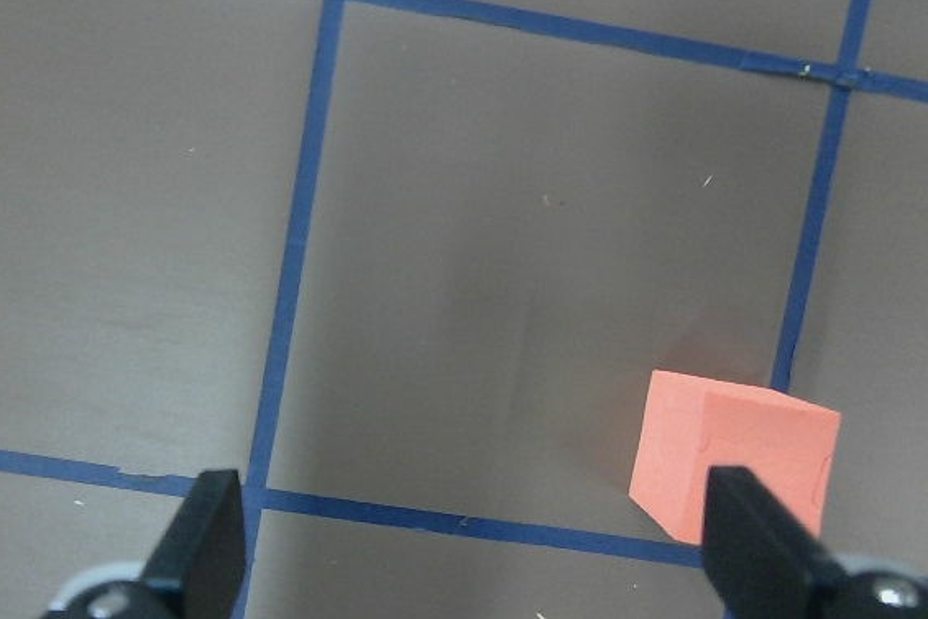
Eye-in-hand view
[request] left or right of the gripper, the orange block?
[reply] Right, no doubt.
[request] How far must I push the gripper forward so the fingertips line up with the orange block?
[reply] It's 5.8 in.
